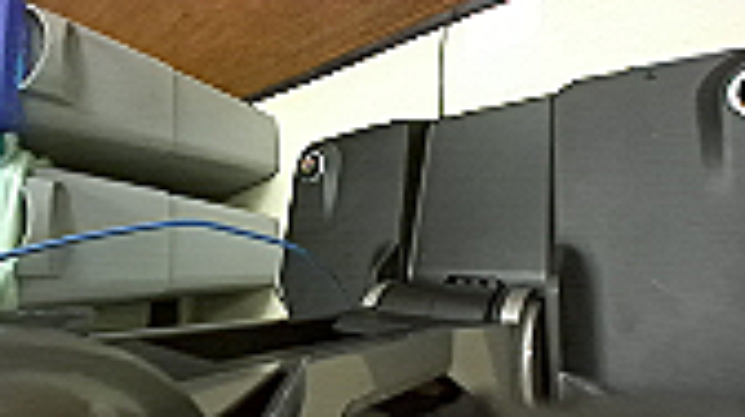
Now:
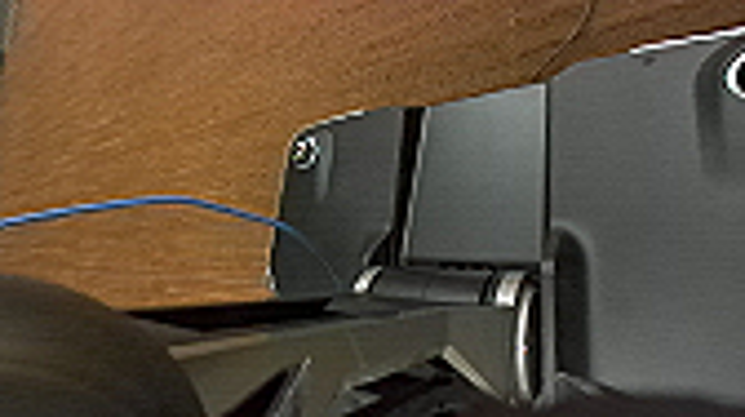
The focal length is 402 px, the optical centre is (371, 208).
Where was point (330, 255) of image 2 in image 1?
[338, 269]
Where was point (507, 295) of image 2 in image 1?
[512, 312]
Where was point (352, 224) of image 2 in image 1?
[360, 238]
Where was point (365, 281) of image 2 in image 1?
[374, 295]
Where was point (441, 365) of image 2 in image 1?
[446, 383]
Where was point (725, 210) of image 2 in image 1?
[728, 226]
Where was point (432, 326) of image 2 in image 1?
[442, 347]
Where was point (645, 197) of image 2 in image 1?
[648, 213]
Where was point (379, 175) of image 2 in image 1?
[385, 190]
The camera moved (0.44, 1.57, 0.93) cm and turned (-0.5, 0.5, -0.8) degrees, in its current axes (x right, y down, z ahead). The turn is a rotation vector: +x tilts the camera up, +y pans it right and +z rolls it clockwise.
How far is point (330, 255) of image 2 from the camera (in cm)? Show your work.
Same point in image 1: (338, 269)
Lens distortion: small
Without the rotation = (338, 269) rotated by (0.5, -0.5, 0.8) degrees = (334, 265)
Parallax in y = 265 - 255 = 10 px
Pixels from centre = 265 - 208 = 57 px
Depth = (focal length * move down - pixels from centre * move ahead) / parallax = (402 * 1.57 - 57 * 0.93) / 10 = (631.14 - 53.01) / 10 = 578.13 / 10 = 57.8 cm
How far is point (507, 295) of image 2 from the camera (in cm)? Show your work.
Same point in image 1: (512, 312)
Lens distortion: small
Without the rotation = (512, 312) rotated by (0.5, -0.5, 0.8) degrees = (506, 310)
Parallax in y = 310 - 295 = 15 px
Pixels from centre = 310 - 208 = 102 px
Depth = (focal length * move down - pixels from centre * move ahead) / parallax = (402 * 1.57 - 102 * 0.93) / 15 = (631.14 - 94.86) / 15 = 536.28 / 15 = 35.8 cm
